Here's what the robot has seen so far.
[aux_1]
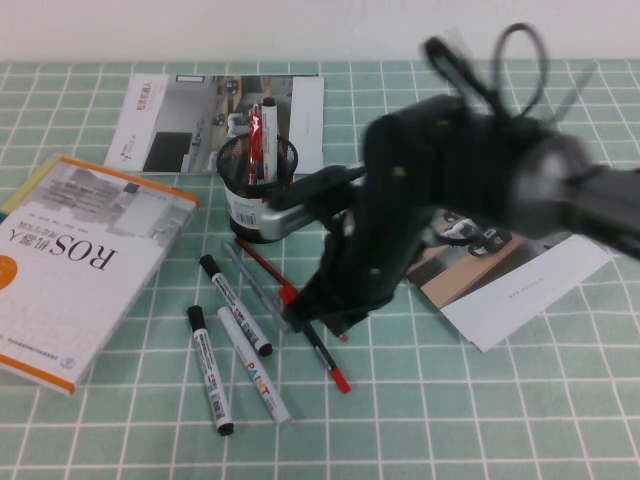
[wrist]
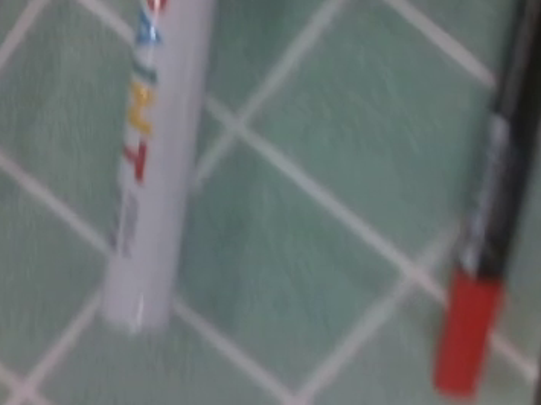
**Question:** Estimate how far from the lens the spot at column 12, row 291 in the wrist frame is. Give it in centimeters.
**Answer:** 21.1 centimeters

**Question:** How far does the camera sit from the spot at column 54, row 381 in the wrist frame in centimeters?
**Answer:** 21.5 centimeters

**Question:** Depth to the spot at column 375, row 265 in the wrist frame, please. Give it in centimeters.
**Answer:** 19.8 centimeters

